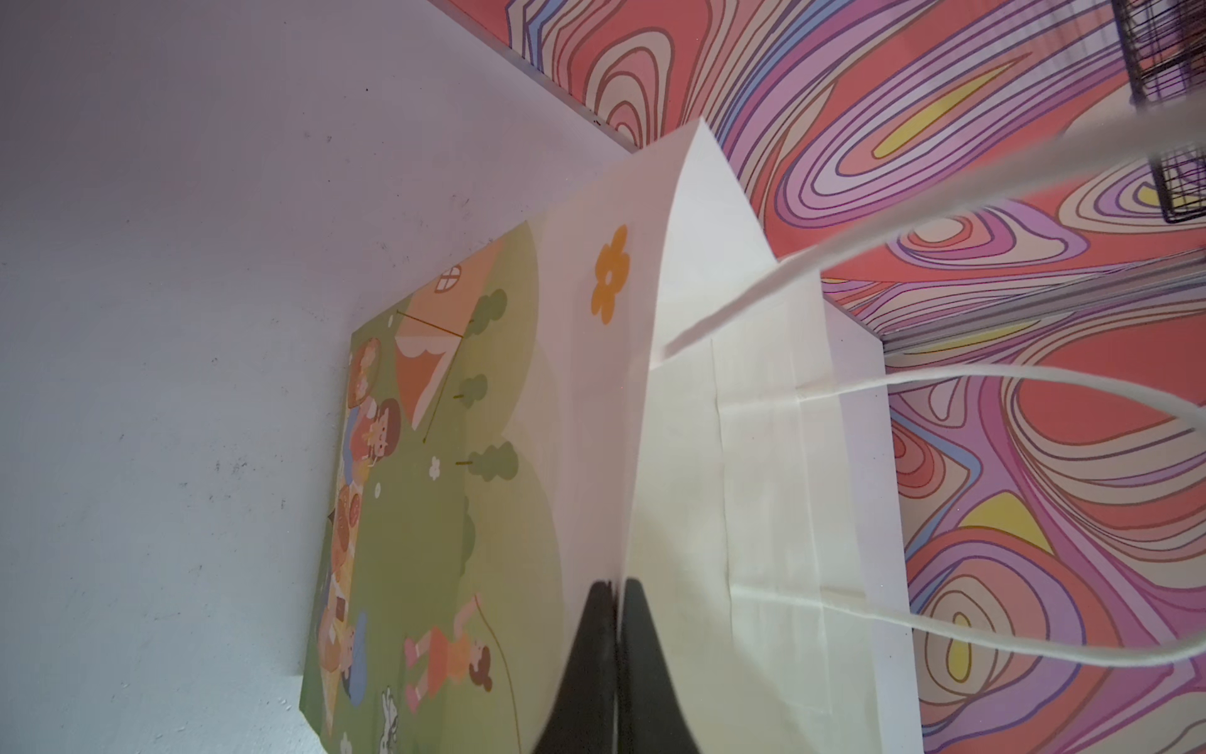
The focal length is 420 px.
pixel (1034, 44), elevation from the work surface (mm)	325
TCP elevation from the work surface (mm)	259
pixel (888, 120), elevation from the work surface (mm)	202
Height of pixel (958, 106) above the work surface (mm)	259
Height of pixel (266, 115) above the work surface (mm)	0
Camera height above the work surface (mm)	345
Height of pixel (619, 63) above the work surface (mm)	49
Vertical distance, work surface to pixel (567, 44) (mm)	28
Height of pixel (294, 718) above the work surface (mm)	0
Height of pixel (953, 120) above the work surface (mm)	250
